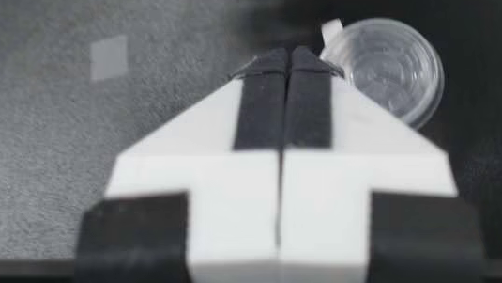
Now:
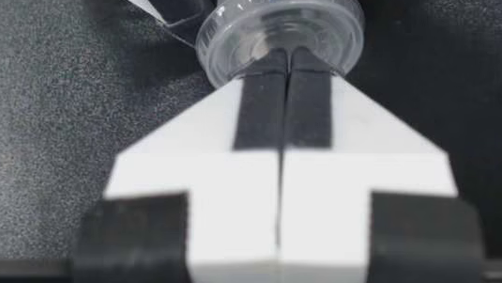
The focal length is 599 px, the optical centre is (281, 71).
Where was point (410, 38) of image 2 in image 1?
[475, 116]
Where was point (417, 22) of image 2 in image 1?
[480, 105]
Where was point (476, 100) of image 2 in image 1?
out of view
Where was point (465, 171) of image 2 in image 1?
out of view
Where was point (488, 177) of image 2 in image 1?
out of view
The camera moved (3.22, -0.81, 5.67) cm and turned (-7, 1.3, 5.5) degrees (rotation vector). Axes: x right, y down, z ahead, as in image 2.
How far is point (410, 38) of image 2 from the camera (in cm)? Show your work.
Same point in image 1: (475, 116)
Lens distortion: small
Corrected for the turn = (475, 116) rotated by (7, -1.3, -5.5) degrees = (460, 25)
Disparity in x = 460 - 410 = 50 px
Pixels from centre = 460 - 281 = 179 px
Depth = (focal length · move right - pixels from centre · move ahead) / disparity = (599 · 3.22 - 179 · 5.67) / 50 = (1928.78 - 1014.93) / 50 = 913.85 / 50 = 18.3 cm
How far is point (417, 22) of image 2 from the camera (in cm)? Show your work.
Same point in image 1: (480, 105)
Lens distortion: small
Corrected for the turn = (480, 105) rotated by (7, -1.3, -5.5) degrees = (464, 13)
Disparity in x = 464 - 417 = 47 px
Pixels from centre = 464 - 281 = 183 px
Depth = (focal length · move right - pixels from centre · move ahead) / disparity = (599 · 3.22 - 183 · 5.67) / 47 = (1928.78 - 1037.61) / 47 = 891.17 / 47 = 19.0 cm
